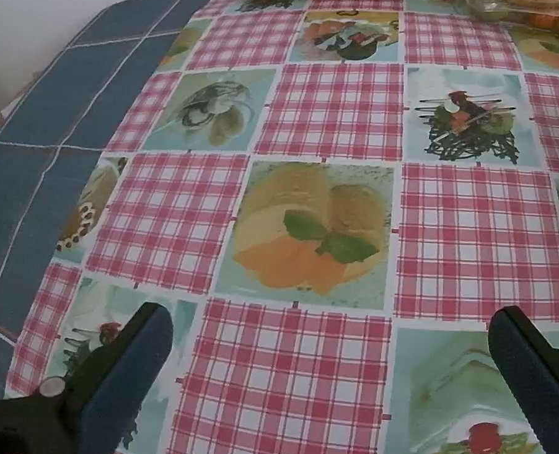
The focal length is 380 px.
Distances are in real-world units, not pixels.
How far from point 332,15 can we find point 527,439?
1.546 feet

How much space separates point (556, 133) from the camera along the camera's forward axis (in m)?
0.266

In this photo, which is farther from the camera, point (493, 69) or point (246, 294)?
point (493, 69)

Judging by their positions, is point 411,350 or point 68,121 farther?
point 68,121

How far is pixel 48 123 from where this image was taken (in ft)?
1.418

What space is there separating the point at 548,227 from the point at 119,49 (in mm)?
581

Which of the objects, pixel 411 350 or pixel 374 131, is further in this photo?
pixel 374 131

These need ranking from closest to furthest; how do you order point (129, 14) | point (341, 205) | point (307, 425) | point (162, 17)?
point (307, 425)
point (341, 205)
point (162, 17)
point (129, 14)

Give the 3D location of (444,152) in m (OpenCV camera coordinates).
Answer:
(0.132, -0.059, 0.282)

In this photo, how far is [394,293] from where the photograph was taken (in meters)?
0.235

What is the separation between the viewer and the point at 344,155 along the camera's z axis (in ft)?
0.986

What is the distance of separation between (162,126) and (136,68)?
0.492ft

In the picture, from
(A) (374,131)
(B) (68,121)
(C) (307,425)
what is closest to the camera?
(C) (307,425)

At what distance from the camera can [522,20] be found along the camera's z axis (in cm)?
34.2

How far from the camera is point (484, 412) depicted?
0.594 ft

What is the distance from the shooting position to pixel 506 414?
0.177 m

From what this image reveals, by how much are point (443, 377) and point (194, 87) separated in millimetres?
363

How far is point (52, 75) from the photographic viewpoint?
1.684 ft

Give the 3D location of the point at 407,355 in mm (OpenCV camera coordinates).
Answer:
(75, 79, 212)

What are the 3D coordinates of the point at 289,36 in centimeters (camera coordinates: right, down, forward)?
(0.8, -22.0, 40.2)

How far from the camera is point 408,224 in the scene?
0.258m

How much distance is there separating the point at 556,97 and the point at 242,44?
1.161ft

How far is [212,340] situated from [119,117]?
11.22 inches
